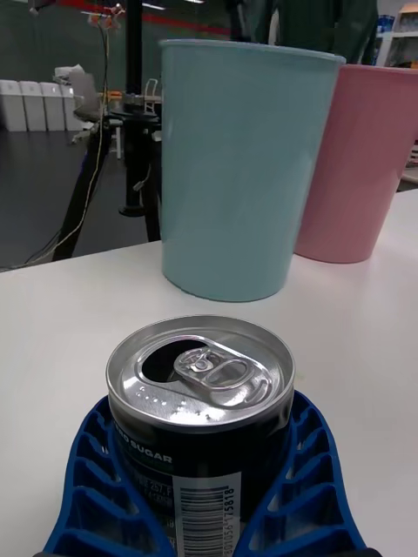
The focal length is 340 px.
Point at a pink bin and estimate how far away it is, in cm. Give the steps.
Position in the image: (367, 166)
Opposite edges: (338, 262), (387, 68)
Size in the image = sqrt((387 - 338)**2 + (262 - 68)**2) = 200 px
Real size ~ 22.0 cm
Distance from the camera = focal length * real size / size in the image = 340 * 22.0 / 200 = 37.4 cm
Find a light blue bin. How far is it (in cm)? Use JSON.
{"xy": [236, 166], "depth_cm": 27.8}
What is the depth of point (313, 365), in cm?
28.4
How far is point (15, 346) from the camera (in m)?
0.274
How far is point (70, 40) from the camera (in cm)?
566.6
